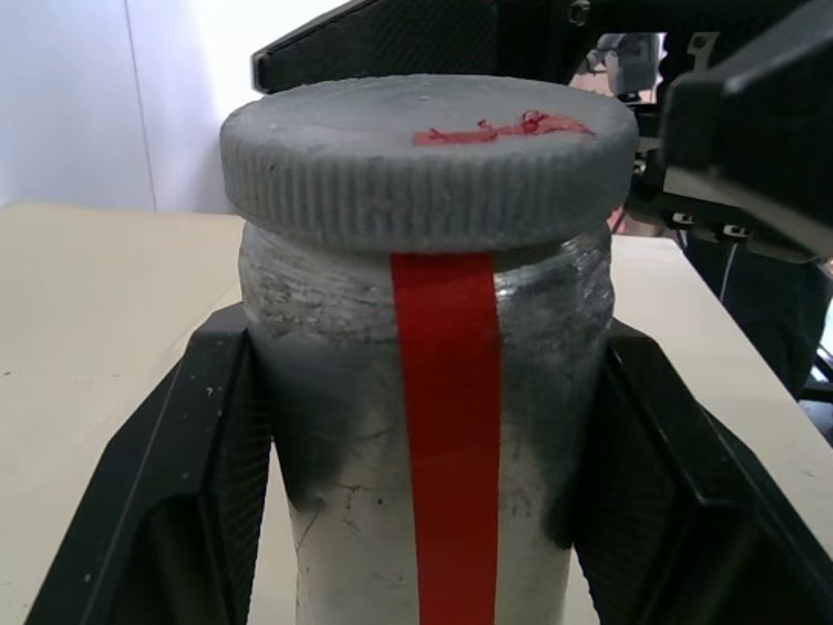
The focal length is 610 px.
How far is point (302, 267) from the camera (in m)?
0.062
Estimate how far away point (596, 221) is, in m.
0.062
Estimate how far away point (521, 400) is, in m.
0.064
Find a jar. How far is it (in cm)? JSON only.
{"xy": [427, 291], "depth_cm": 5.9}
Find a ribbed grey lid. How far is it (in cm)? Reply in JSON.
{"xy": [322, 160], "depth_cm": 5.8}
